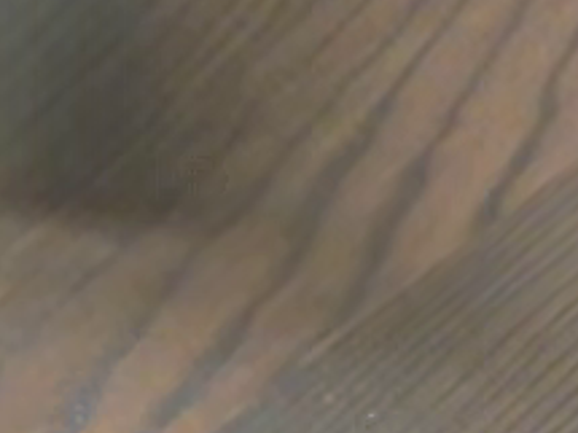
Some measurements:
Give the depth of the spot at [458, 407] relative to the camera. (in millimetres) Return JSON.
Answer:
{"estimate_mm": 264}
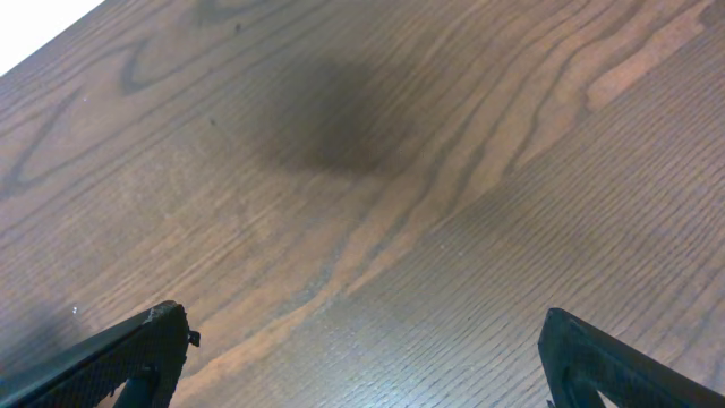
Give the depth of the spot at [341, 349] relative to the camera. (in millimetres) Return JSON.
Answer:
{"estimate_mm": 256}
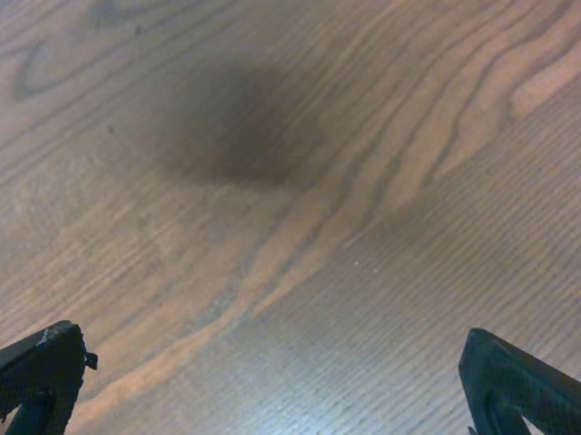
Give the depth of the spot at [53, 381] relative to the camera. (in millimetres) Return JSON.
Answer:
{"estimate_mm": 82}
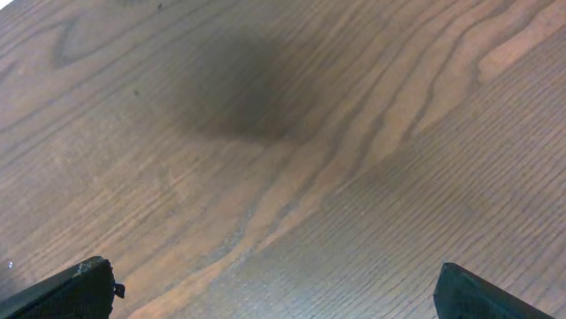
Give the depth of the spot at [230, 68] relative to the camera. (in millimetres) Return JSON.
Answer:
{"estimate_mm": 295}
